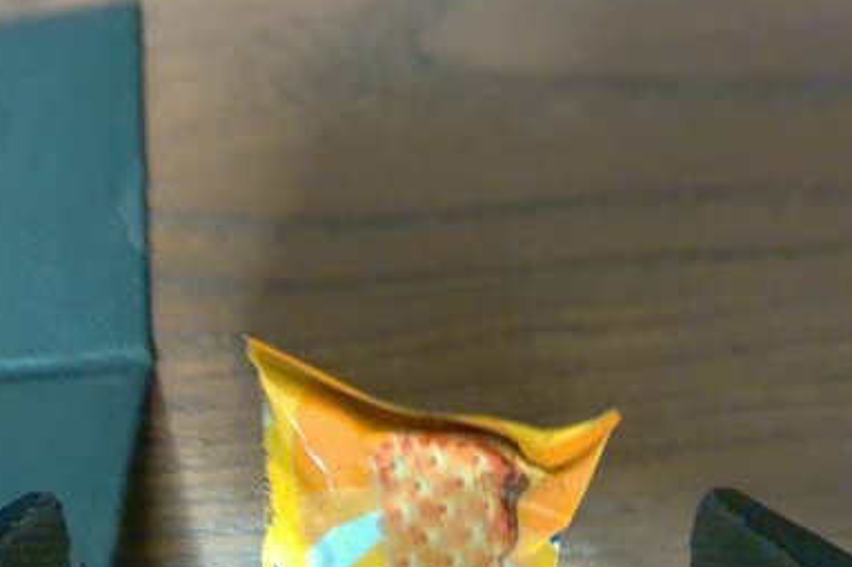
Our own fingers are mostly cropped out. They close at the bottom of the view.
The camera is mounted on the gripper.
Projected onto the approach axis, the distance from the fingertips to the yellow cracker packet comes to 1.3 cm.
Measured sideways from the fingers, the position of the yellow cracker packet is 0.8 cm right.
